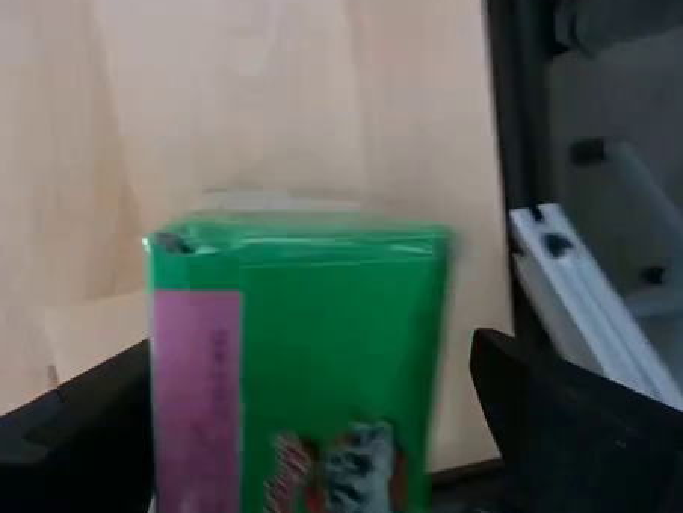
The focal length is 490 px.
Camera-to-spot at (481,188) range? About 21.4 cm
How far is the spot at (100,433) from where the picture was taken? About 6.4 cm
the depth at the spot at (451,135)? About 20.7 cm
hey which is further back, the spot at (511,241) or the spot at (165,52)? The spot at (511,241)
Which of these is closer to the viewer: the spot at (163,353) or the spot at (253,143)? The spot at (163,353)
